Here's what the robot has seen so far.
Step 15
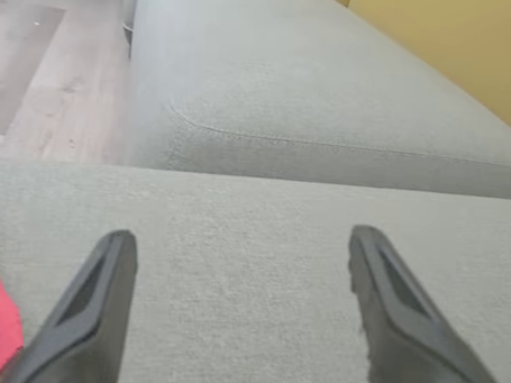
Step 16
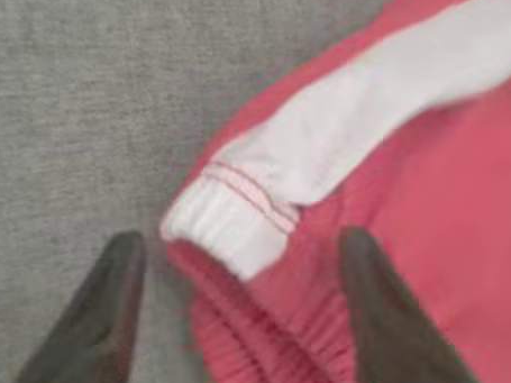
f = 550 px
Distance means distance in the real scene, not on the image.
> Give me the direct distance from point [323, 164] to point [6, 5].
70 mm
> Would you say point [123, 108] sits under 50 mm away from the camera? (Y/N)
N
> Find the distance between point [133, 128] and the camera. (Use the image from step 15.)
769 mm
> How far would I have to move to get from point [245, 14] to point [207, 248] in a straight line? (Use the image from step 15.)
803 mm
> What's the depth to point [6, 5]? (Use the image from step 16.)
106 mm
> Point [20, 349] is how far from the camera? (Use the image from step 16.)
116 mm
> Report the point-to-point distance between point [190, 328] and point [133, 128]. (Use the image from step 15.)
538 mm
